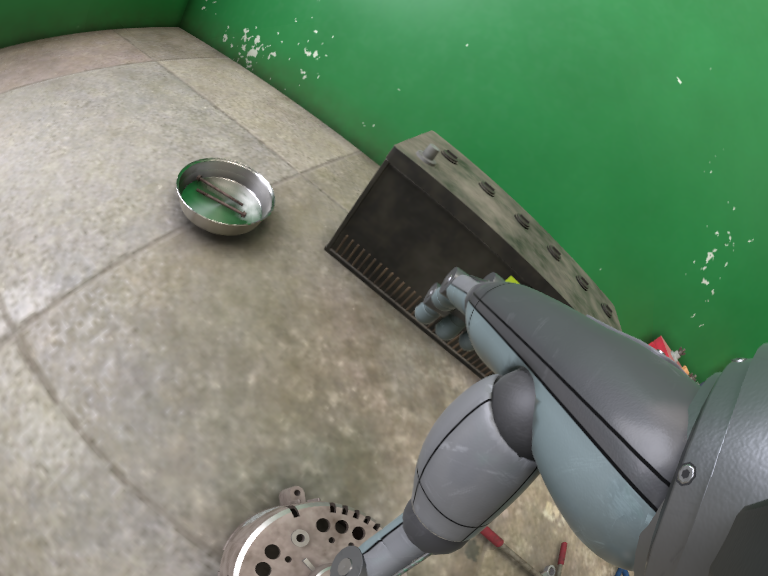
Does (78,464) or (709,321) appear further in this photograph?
(709,321)

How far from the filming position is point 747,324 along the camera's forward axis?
0.60m

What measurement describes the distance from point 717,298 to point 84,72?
166.9cm

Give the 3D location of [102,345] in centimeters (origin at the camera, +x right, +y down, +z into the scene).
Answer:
(-28.4, 5.8, 26.1)

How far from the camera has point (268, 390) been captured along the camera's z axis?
347mm

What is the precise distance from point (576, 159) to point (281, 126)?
2.233 ft

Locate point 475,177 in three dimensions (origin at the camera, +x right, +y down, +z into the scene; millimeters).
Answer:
(149, -180, 527)

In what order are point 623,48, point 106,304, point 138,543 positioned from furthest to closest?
point 623,48, point 106,304, point 138,543

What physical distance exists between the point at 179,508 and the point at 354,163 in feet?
2.48

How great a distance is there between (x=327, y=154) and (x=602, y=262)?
2.364ft

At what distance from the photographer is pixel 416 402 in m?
0.45

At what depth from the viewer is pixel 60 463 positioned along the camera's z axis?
17.4cm

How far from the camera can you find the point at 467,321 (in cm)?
12.9

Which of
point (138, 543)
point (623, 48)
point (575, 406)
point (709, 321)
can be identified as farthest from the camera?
point (709, 321)

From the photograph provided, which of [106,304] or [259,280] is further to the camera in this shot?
[259,280]

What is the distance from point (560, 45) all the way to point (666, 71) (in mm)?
254

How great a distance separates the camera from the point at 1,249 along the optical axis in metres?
0.22

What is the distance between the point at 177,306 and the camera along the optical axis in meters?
0.34

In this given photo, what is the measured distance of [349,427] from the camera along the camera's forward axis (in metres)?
0.37

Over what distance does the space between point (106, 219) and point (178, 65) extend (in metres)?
0.61

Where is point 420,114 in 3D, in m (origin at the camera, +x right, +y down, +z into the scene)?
(0.087, -0.414, 0.745)

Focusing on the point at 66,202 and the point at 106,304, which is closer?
the point at 106,304

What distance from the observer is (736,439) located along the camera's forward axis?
0.03 metres
